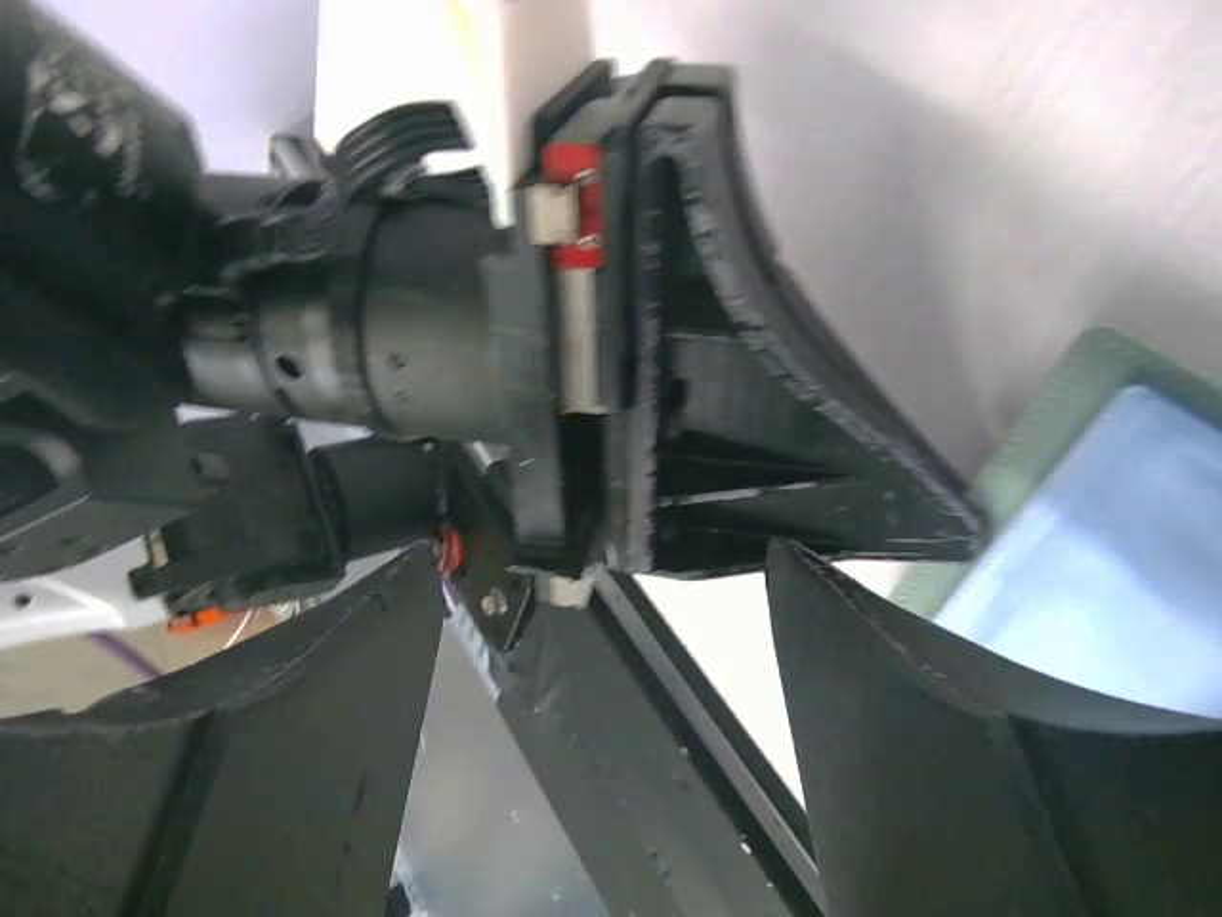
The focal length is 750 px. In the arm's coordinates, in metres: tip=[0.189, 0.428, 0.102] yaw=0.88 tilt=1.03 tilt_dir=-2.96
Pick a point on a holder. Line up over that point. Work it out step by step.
Holder: at (1117, 526)
Where the gripper would land: (717, 507)
Offset right in the image ≈ 0.061 m
Offset up in the image ≈ -0.002 m
Image right, in the arm's axes = (cos(yaw), sin(yaw)) = (cos(0.88), sin(0.88)) = (0.637, 0.771)
Image up, in the arm's axes = (-sin(yaw), cos(yaw)) = (-0.771, 0.637)
Move = offset right × image right + offset up × image up = 0.061 × (0.637, 0.771) + (-0.002) × (-0.771, 0.637) = (0.040, 0.046) m
Goal = tip + move = (0.189, 0.428) + (0.040, 0.046) = (0.229, 0.474) m
Length of the move = √(0.040² + 0.046²) = 0.061 m
Lined up before moving (within 0.02 m)? 0.061 ≥ 0.02, so no
